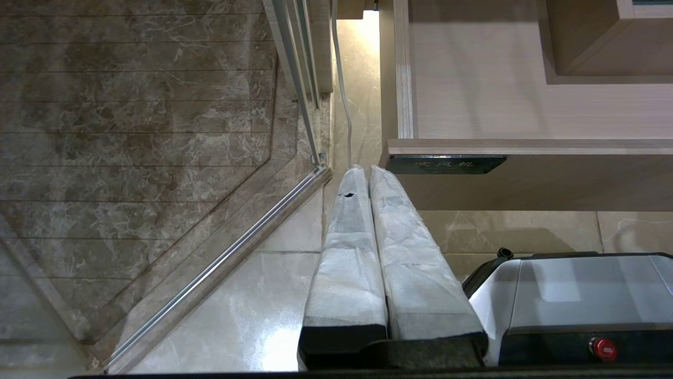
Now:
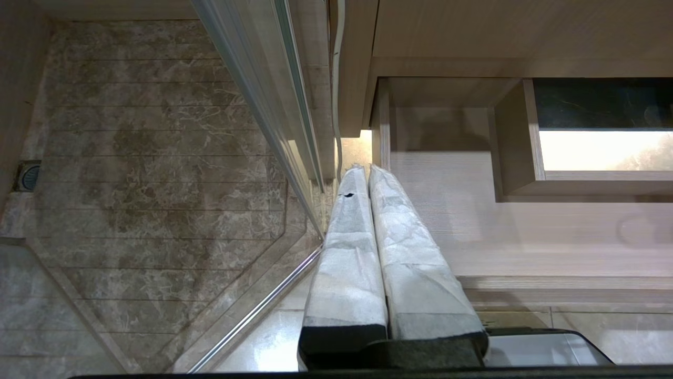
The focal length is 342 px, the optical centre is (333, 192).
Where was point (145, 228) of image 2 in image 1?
[99, 154]
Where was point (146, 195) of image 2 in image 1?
[102, 116]
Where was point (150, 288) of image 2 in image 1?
[103, 224]
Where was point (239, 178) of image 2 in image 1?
[216, 96]
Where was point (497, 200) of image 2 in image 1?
[548, 81]
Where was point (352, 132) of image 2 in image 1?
[352, 3]
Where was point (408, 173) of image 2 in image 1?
[426, 53]
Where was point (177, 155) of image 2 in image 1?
[142, 70]
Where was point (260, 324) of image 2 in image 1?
[238, 269]
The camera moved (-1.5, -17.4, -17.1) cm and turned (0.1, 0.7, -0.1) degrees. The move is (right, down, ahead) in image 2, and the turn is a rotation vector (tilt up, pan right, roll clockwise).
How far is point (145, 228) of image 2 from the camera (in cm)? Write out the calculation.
Match in image 1: (99, 154)
Lens distortion: small
Corrected for the turn = (99, 154) rotated by (-0.1, -0.7, 0.1) degrees = (93, 154)
Parallax in y = 154 - 228 = -74 px
Pixels from centre = 154 - 192 = -38 px
Depth = (focal length * move down - pixels from centre * move ahead) / parallax = (342 * (-17.4) - (-38) * (-17.1)) / (-74) = (-5950.8 - 649.8) / (-74) = -6600.6 / (-74) = 89.2 cm
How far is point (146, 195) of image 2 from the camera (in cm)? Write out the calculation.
Match in image 1: (102, 116)
Lens distortion: small
Corrected for the turn = (102, 116) rotated by (-0.1, -0.7, 0.1) degrees = (96, 116)
Parallax in y = 116 - 195 = -79 px
Pixels from centre = 116 - 192 = -76 px
Depth = (focal length * move down - pixels from centre * move ahead) / parallax = (342 * (-17.4) - (-76) * (-17.1)) / (-79) = (-5950.8 - 1299.6) / (-79) = -7250.4 / (-79) = 91.8 cm
